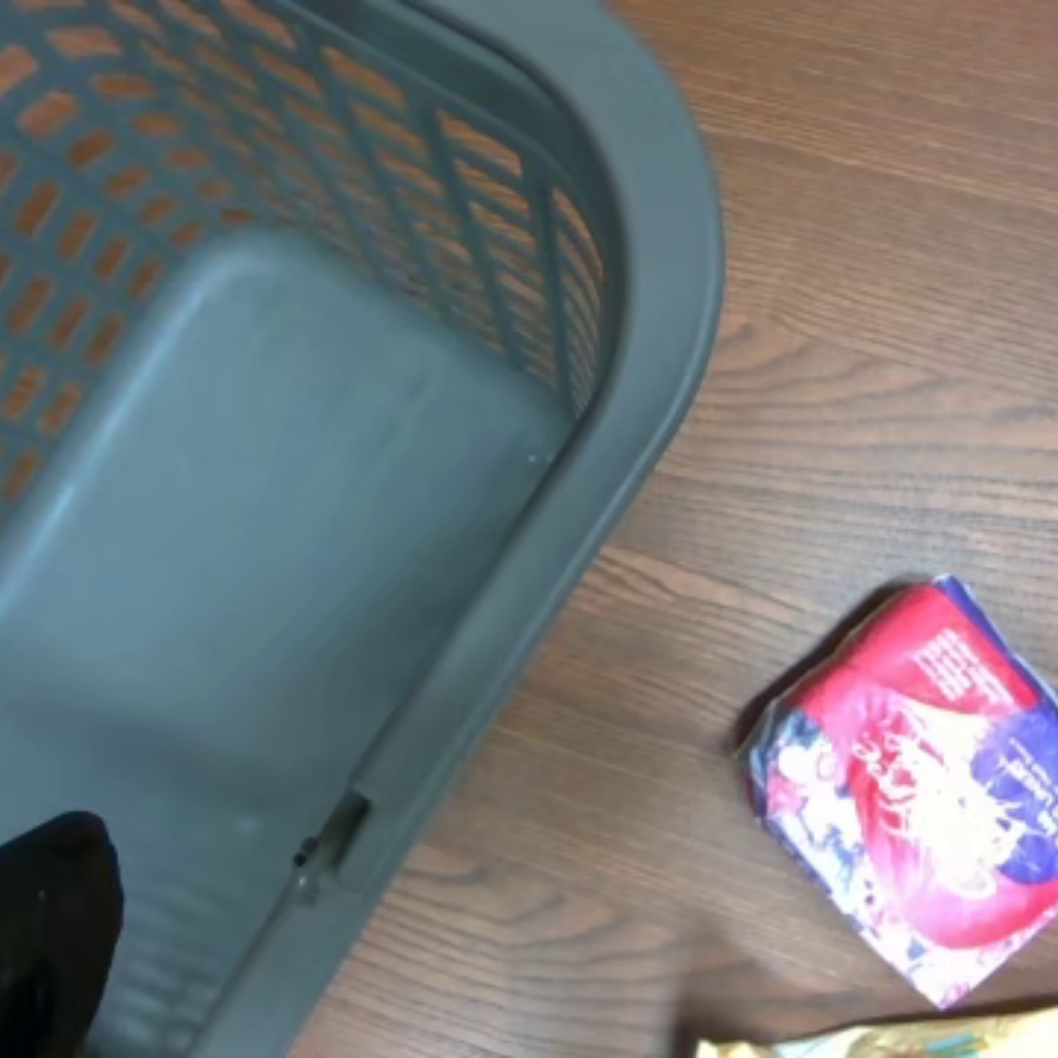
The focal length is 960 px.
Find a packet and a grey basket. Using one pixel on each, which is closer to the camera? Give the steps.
Packet: at (938, 792), depth ≈ 37.7 cm
Grey basket: at (142, 509), depth ≈ 45.6 cm
Compare the depths: 37.7 < 45.6
Closer to the camera: packet
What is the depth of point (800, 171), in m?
0.468
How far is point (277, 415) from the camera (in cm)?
45.5
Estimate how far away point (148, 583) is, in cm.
45.4
